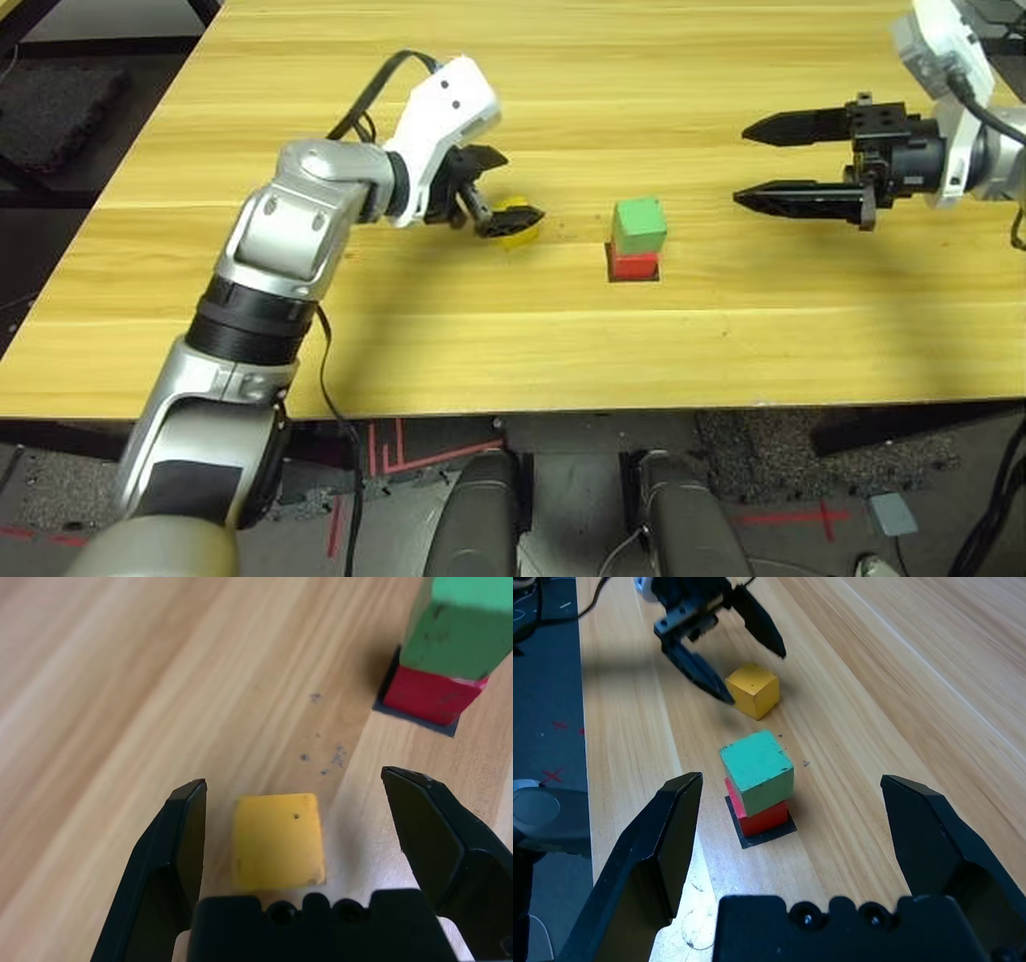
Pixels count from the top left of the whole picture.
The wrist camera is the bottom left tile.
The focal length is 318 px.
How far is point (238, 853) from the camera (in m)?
0.134
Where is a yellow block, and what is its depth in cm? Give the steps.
Location: (279, 841)
Endpoints: (274, 796), (279, 890)
Size in the image = √((279 - 274)² + (890 - 796)²) = 94 px
Real size ≈ 4.0 cm
Depth = focal length × real size / size in the image = 318 × 4.0 / 94 = 13.5 cm
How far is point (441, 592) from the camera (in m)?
0.126
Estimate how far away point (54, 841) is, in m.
0.183
